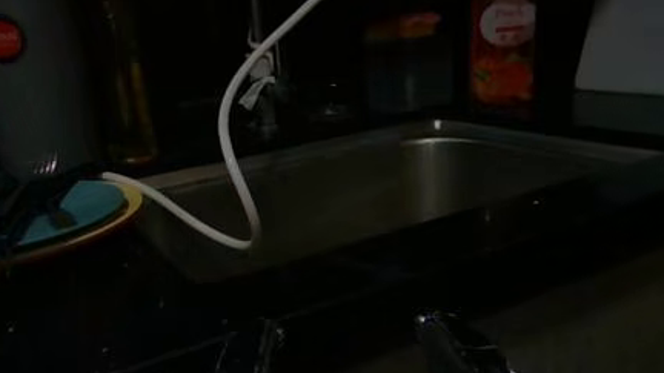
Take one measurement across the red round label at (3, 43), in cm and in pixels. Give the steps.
True size: about 4.1 cm
Edge pixels: (3, 19), (3, 62)
Apparent size = 62 - 19 = 43 px
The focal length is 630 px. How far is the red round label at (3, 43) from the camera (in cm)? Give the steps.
Depth = focal length * true size / apparent size = 630 * 4.1 / 43 = 60.1 cm
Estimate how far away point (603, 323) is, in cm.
52.8
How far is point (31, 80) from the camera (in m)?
0.633
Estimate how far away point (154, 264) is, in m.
0.434
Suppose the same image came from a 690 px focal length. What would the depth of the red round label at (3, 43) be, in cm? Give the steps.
Depth = focal length * true size / apparent size = 690 * 4.1 / 43 = 65.8 cm
